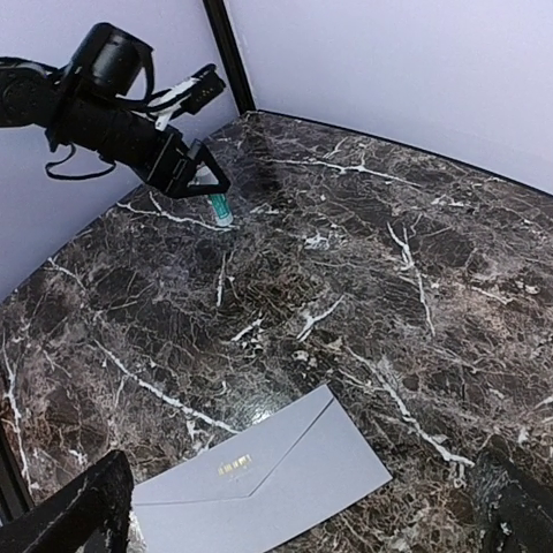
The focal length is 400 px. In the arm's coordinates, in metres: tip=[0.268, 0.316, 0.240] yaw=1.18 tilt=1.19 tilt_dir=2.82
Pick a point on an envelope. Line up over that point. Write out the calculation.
Envelope: pixel (283, 475)
Going straight down, the gripper lands at: (351, 539)
Offset right in the image: about -0.054 m
Offset up in the image: about 0.059 m
Image right, in the arm's axes = (cos(yaw), sin(yaw)) = (cos(1.18), sin(1.18)) = (0.381, 0.925)
Image up, in the arm's axes = (-sin(yaw), cos(yaw)) = (-0.925, 0.381)
Move = offset right * image right + offset up * image up = -0.054 * (0.381, 0.925) + 0.059 * (-0.925, 0.381) = (-0.075, -0.027) m
Goal = tip + move = (0.268, 0.316) + (-0.075, -0.027) = (0.193, 0.289) m
Length of the move = sqrt((-0.075)^2 + (-0.027)^2) = 0.080 m
Lined up already (within 0.02 m)? 0.080 >= 0.02, so no
